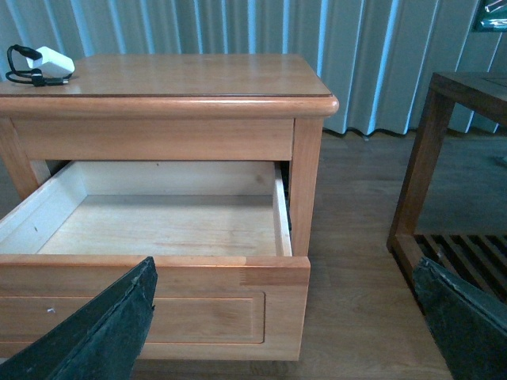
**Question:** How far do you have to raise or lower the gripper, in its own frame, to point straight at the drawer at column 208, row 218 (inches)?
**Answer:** down by 8.5

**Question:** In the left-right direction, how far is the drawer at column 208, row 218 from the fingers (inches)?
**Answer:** left by 3.2

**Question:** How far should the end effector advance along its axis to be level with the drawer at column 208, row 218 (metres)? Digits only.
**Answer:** 0.340

